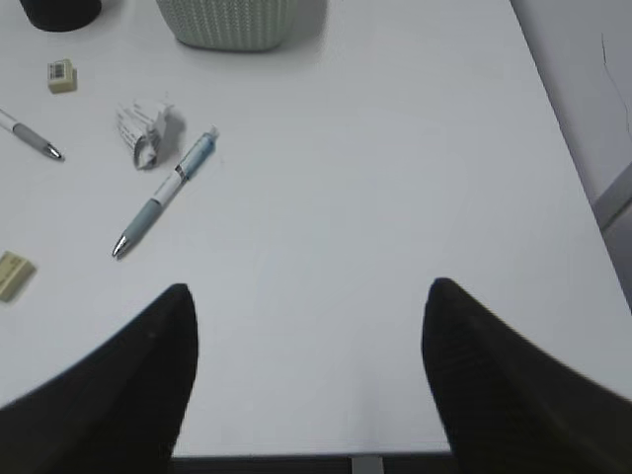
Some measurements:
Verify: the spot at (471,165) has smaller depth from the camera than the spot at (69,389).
nope
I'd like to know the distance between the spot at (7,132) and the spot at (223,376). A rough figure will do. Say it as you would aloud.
twelve inches
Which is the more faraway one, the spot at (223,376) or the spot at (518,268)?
the spot at (518,268)
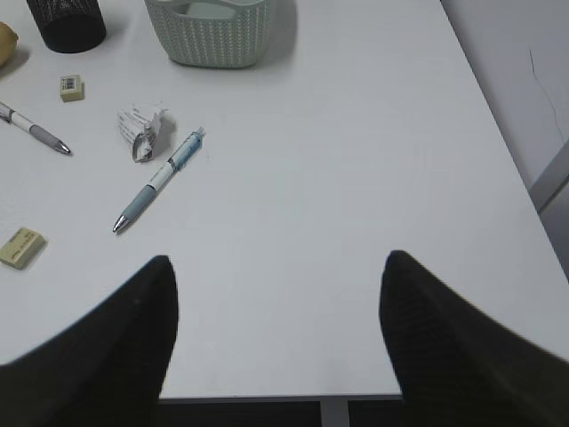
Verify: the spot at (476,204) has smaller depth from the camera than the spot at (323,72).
yep
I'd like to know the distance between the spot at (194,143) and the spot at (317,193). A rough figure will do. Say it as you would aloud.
five inches
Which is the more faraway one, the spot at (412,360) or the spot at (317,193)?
the spot at (317,193)
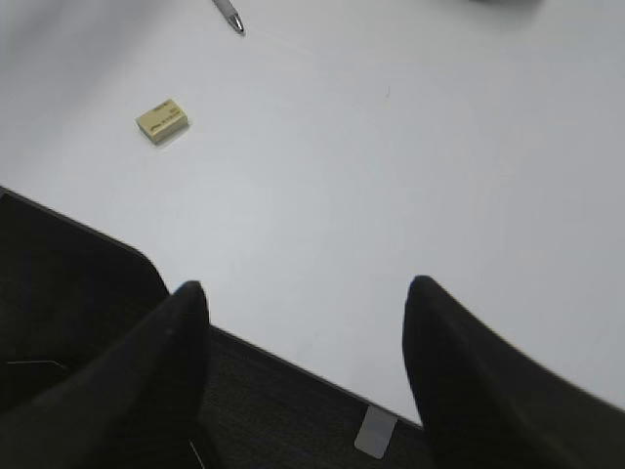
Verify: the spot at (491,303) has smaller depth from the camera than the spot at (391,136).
yep
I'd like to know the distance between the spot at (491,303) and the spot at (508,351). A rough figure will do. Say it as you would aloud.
eleven inches
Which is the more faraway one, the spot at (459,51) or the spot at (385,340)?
the spot at (459,51)
